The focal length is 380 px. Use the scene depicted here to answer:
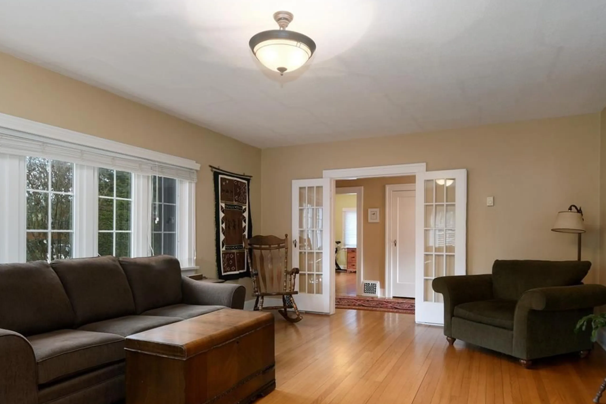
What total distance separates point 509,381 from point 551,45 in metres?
2.52

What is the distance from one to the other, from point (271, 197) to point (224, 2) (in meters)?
3.90

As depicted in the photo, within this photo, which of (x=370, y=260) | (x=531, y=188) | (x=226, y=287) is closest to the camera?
(x=226, y=287)

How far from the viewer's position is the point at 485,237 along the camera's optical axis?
4685 millimetres

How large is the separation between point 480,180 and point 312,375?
10.5 ft

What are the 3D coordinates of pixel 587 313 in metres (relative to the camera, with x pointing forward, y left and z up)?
(3.40, -2.60, -1.02)

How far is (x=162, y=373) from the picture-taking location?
78.7 inches

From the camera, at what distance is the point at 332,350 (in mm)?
3702

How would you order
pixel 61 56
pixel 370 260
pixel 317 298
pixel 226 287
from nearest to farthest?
pixel 61 56 < pixel 226 287 < pixel 317 298 < pixel 370 260

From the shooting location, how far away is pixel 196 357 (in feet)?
6.67

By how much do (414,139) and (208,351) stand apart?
13.2 feet

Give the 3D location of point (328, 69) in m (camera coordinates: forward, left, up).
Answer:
(3.22, -0.21, 1.05)

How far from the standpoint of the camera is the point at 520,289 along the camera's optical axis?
388 centimetres

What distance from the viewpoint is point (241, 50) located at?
2.90 m

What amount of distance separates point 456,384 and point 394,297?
4.11m

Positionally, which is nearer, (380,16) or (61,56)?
(380,16)

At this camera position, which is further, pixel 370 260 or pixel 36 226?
pixel 370 260

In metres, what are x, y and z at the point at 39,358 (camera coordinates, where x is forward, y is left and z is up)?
(2.02, 1.43, -0.85)

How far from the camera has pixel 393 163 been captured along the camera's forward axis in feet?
17.3

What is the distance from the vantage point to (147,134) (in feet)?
13.6

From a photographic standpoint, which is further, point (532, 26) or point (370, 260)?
point (370, 260)

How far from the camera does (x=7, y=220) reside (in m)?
2.93

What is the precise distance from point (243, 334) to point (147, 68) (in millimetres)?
2252
